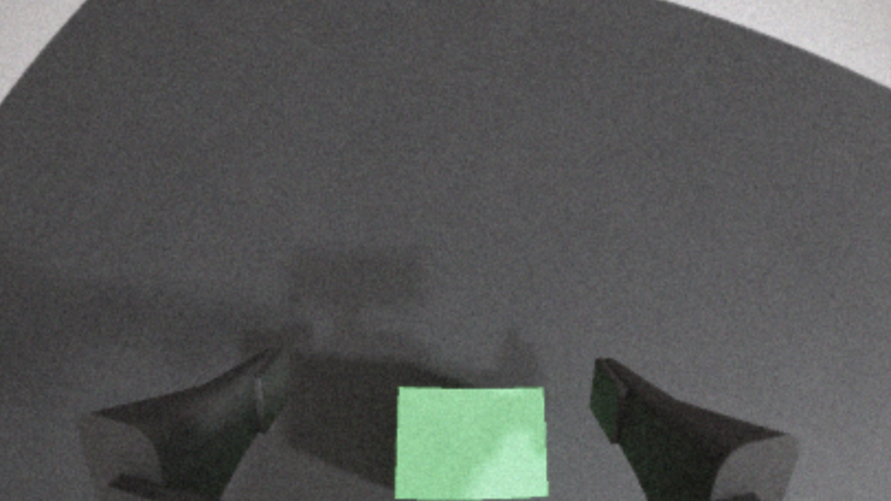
The left/right gap between the gripper fingers and the block at <470, 442> measures 11 millimeters to the right.
For the TCP to aim directly at the spot at pixel <192, 27>, the required in-plane correction is 219 millimeters to the left and 188 millimeters up.
In camera coordinates, the block at <470, 442> has a depth of 174 millimeters.
The forward distance from the fingertips along the approach axis to the spot at pixel <192, 27> is 238 millimeters.
The TCP, moving up or down in the tool frame to center on the block at <470, 442>, needs to go 42 millimeters down.
The side-to-side move that centers the gripper on the spot at pixel <450, 36> is 5 millimeters to the right.
Measured against the claw, the spot at pixel <257, 297> lies left.
